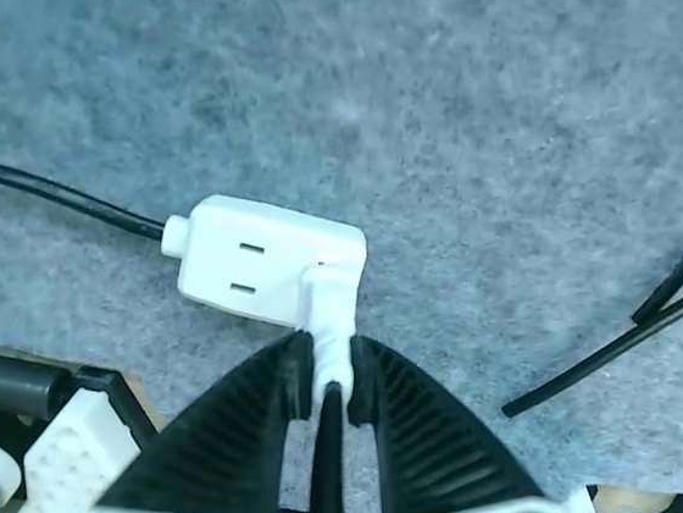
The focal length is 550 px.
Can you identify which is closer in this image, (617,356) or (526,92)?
(526,92)

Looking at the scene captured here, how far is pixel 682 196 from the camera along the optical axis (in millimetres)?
141

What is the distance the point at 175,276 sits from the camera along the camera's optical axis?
154 millimetres

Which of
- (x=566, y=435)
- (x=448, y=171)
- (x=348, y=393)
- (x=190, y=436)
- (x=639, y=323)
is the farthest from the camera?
(x=566, y=435)

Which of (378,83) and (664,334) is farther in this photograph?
(664,334)

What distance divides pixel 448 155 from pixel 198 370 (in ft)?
0.321

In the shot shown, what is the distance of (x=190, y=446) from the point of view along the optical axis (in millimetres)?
92

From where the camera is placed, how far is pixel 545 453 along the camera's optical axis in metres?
0.188

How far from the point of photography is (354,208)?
144mm

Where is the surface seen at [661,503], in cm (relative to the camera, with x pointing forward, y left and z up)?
(19.8, -11.8, -9.1)

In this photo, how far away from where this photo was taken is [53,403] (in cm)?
17.4

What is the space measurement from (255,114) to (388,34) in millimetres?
36

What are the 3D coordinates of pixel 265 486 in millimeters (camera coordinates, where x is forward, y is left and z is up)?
(87, 12, -36)

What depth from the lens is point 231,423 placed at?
0.097m

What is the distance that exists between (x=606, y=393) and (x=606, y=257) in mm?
52

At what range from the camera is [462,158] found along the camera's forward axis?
0.449 ft

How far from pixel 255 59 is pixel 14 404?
128mm
